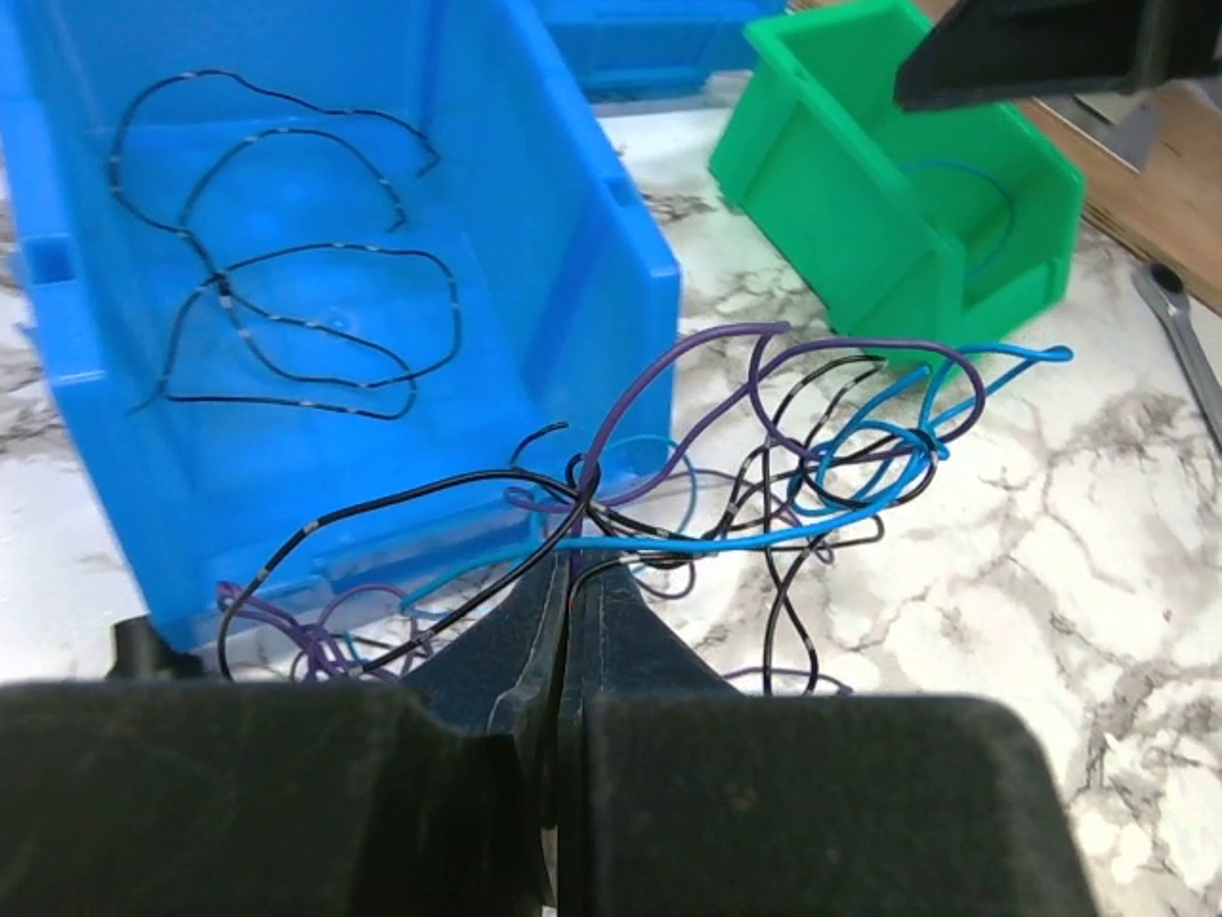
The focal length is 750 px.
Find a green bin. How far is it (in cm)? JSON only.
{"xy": [930, 220], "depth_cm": 31.0}
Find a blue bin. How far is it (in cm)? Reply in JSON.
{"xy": [527, 209], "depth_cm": 26.0}
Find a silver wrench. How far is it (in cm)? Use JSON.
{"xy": [1156, 281], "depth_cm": 47.1}
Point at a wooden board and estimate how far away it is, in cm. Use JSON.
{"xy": [1159, 211], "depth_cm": 50.5}
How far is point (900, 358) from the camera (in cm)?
36.2
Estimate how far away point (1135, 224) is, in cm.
48.8
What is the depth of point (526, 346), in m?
0.29
